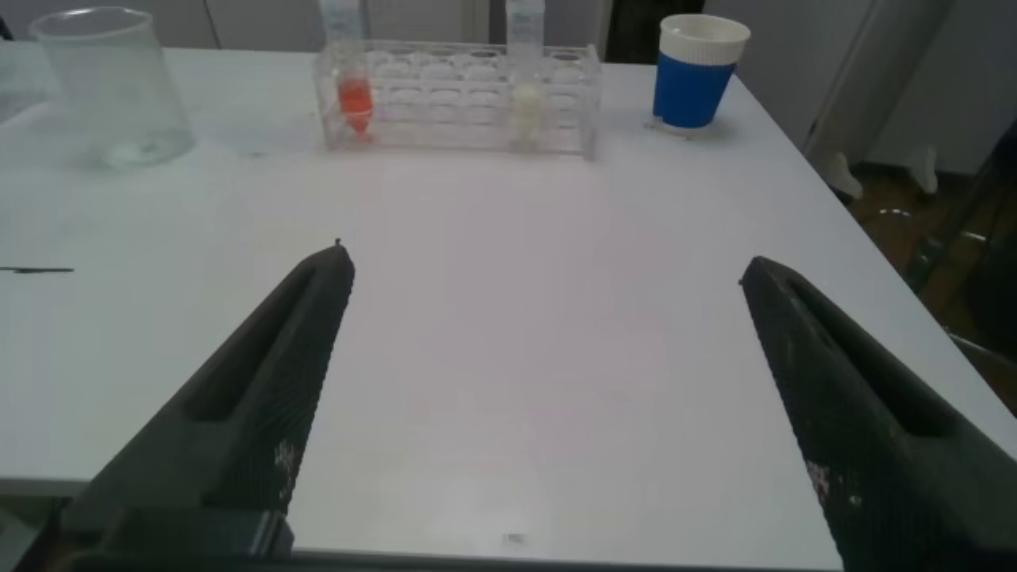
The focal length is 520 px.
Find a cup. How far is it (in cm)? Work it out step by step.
Position in the image: (704, 38)
Endpoints: (658, 71), (728, 77)
Size in pixels = sqrt((728 - 658)^2 + (77 - 71)^2) = 70 px
True size ≈ 6.1 cm
Distance from the camera = focal length * true size / size in pixels = 520 * 6.1 / 70 = 45.3 cm
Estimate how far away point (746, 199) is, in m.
0.415
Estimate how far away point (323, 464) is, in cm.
23.9
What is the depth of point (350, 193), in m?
0.408
